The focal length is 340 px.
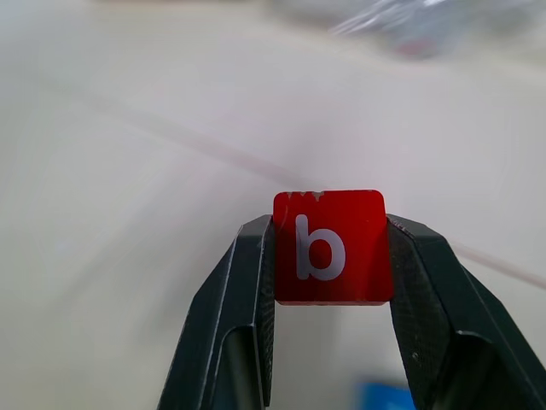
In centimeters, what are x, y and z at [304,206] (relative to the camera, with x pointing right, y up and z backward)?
(1.0, 0.0, -9.8)

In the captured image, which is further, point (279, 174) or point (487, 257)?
point (279, 174)

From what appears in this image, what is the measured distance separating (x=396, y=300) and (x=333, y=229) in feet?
0.080

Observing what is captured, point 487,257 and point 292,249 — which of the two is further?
point 487,257

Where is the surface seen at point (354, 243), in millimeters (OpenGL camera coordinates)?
(24, -11, -92)

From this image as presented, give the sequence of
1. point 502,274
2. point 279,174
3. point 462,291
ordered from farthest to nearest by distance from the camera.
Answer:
1. point 279,174
2. point 502,274
3. point 462,291

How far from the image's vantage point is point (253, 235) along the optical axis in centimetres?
8.2

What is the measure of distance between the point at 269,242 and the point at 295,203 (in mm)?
18

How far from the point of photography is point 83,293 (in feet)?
0.498

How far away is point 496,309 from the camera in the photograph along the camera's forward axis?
6.1cm

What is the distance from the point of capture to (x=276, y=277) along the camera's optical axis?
0.093 metres

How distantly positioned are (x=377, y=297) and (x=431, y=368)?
0.080ft

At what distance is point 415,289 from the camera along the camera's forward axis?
0.070 metres

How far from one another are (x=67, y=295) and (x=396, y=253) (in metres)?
0.143

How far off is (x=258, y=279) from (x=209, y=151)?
14.4 cm

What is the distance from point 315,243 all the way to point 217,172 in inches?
4.23

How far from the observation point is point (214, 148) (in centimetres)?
20.0

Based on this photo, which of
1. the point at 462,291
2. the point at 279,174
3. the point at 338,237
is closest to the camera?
the point at 462,291

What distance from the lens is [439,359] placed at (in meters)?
0.061

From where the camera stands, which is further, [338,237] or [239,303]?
[338,237]

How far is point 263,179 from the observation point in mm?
184

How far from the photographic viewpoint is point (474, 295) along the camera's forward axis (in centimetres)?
6.2

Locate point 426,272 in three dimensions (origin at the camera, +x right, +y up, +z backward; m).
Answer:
(0.031, -0.014, -0.066)
